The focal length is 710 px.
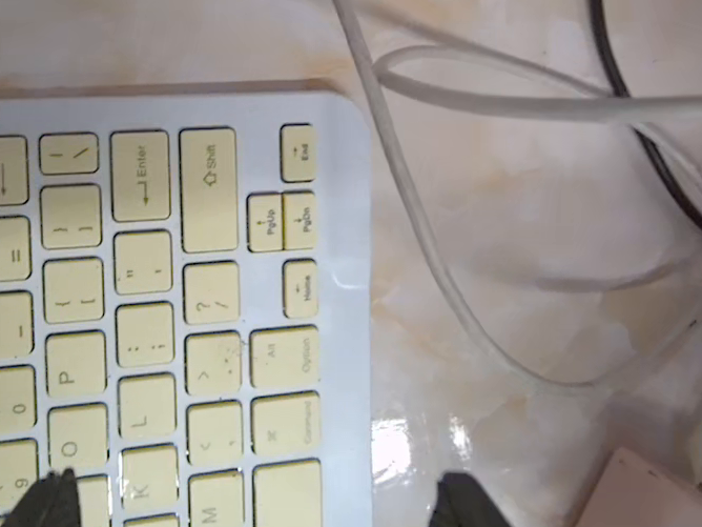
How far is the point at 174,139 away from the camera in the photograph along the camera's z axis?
0.563ft

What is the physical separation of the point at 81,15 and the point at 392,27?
0.083 m

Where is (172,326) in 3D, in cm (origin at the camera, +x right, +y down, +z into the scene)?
(-4.6, 1.4, 18.0)

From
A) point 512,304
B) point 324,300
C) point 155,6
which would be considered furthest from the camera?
point 512,304

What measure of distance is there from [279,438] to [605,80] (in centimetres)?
13.3

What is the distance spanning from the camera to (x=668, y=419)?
245 mm

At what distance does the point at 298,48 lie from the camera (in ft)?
0.592

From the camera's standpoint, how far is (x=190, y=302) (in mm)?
180

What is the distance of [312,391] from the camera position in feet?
0.650

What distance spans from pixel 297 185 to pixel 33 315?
73mm

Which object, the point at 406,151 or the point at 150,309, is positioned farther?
the point at 406,151

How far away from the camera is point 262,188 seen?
7.18 inches

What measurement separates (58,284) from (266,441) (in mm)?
67

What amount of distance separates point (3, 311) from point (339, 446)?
9.5 cm

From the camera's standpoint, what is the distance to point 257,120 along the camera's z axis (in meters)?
0.178

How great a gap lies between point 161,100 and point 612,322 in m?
0.147

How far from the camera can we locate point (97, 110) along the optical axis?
0.534ft

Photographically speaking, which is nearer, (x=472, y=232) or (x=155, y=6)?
(x=155, y=6)

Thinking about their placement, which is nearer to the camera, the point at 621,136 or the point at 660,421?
the point at 621,136

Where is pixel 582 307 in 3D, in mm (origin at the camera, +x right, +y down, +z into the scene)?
(66, 10, 226)

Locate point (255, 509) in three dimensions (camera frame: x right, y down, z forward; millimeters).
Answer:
(-26, 59, 198)

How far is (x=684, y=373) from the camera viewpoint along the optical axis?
0.243 m

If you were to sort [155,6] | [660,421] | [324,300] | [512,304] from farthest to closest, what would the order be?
1. [660,421]
2. [512,304]
3. [324,300]
4. [155,6]
